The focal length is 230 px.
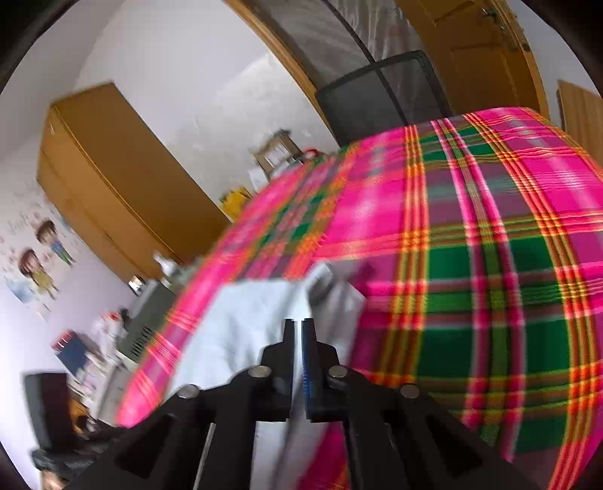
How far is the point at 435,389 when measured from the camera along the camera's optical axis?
0.100 metres

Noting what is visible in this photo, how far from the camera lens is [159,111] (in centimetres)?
104.9

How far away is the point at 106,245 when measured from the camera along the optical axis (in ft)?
3.838

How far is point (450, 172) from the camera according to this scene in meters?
0.216

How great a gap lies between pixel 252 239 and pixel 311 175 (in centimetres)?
19.5

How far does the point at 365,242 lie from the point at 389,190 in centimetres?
9.2

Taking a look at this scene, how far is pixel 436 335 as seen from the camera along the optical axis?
4.82 inches

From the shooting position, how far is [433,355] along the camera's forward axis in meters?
0.115

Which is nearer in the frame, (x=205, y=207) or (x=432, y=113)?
(x=432, y=113)

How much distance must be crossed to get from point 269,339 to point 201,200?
1.505 metres

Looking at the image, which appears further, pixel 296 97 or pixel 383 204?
pixel 296 97

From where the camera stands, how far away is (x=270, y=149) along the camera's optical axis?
110.2 cm

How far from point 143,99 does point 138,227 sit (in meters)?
0.922

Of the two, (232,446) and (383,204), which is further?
(383,204)

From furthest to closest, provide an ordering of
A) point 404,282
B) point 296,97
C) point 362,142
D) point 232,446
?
point 296,97 → point 362,142 → point 404,282 → point 232,446

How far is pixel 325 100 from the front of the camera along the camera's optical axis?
25.69 inches

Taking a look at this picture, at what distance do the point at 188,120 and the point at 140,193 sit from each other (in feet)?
1.783

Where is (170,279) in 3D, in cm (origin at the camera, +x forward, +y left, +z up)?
(103.1, 65.6, -8.0)

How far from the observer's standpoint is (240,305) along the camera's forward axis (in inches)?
7.40

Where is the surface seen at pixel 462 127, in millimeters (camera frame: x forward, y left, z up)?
(267, -272, 229)

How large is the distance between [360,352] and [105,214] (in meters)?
1.491

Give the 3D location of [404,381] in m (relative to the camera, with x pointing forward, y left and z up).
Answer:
(0.115, -0.062, -0.070)

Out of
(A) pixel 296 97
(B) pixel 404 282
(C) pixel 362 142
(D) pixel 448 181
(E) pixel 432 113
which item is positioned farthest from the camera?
(A) pixel 296 97
